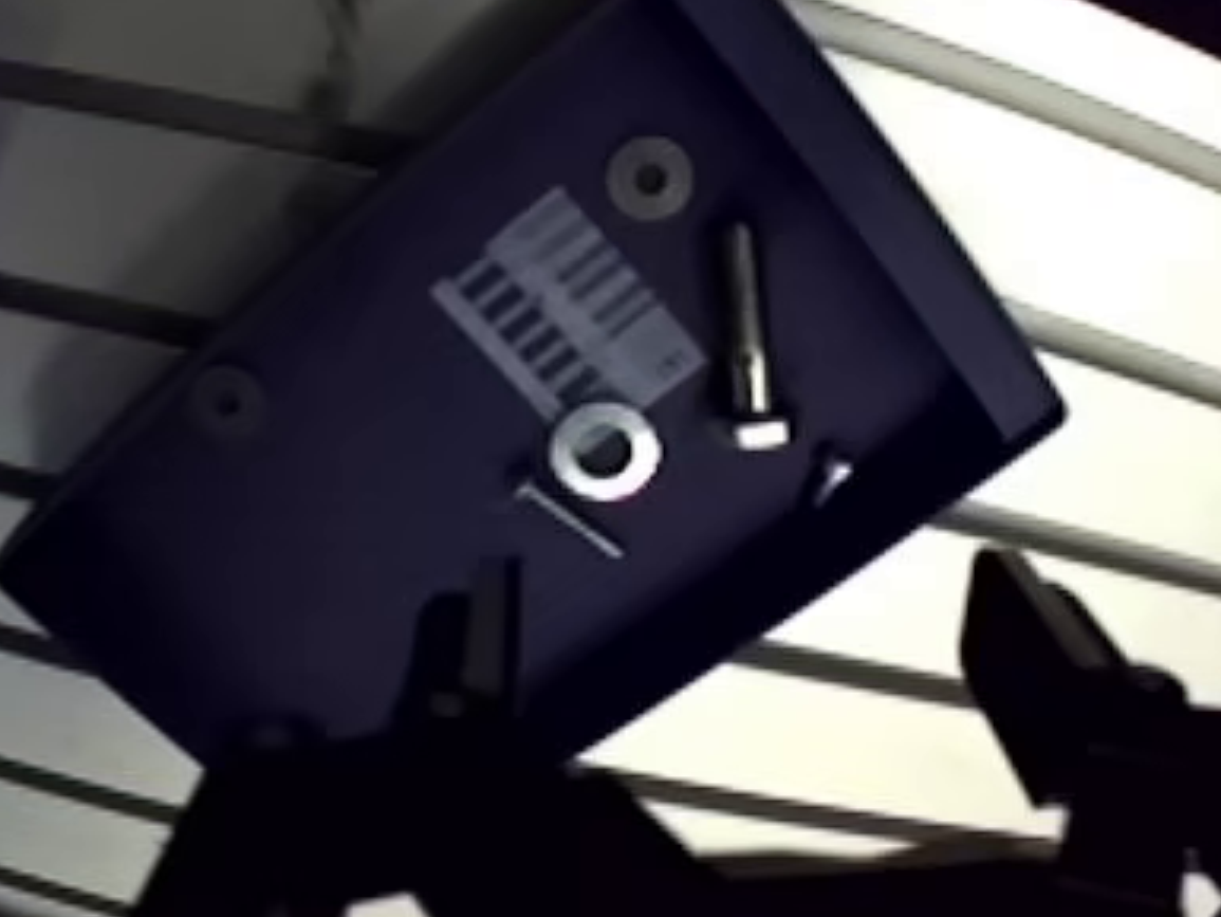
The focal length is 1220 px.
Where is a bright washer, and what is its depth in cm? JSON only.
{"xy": [610, 448], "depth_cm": 26.9}
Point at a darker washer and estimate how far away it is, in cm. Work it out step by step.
Pixel: (648, 176)
Endpoints: (607, 179), (692, 179)
Span in pixels = 692 - 607 = 85 px
Actual span ≈ 1.7 cm
Distance = focal length × actual span / span in pixels = 1220 × 1.7 / 85 = 24.4 cm
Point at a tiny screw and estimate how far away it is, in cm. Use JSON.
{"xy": [832, 480], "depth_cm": 26.7}
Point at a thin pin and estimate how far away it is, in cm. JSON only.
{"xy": [572, 515], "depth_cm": 27.3}
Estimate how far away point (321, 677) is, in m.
0.301
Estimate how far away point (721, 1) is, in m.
0.204
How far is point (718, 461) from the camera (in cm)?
27.0
